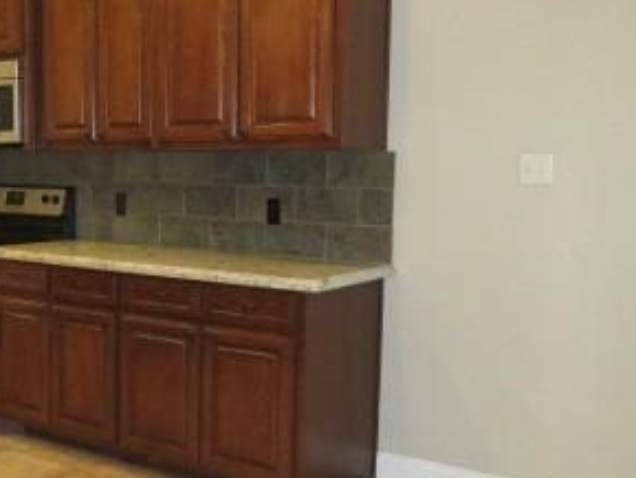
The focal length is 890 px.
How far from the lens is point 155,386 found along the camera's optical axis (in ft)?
11.5

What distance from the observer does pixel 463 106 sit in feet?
11.4

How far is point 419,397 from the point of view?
12.0 feet

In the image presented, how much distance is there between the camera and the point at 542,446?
3427mm

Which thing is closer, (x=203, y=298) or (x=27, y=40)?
(x=203, y=298)

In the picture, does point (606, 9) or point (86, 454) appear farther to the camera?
point (86, 454)

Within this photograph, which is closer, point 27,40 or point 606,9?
point 606,9

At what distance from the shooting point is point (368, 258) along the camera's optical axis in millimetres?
3673

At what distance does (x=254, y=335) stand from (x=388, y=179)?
0.86 meters

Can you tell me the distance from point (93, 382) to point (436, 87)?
183 cm

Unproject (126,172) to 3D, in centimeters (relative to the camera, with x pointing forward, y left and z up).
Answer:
(425, 93, 32)

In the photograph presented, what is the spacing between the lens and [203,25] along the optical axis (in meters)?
3.51

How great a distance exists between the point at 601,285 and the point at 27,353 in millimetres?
2363

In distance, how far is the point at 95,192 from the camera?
4.35m

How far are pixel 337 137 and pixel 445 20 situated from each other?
2.08 ft

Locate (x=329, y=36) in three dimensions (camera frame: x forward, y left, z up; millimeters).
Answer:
(3274, -30, 727)

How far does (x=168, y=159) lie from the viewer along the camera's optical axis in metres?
4.11

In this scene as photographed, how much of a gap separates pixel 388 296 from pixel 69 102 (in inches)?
65.5

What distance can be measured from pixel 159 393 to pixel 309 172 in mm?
1101

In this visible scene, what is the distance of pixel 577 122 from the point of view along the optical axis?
3287mm

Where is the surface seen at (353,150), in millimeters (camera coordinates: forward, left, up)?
(3634, -130, 349)
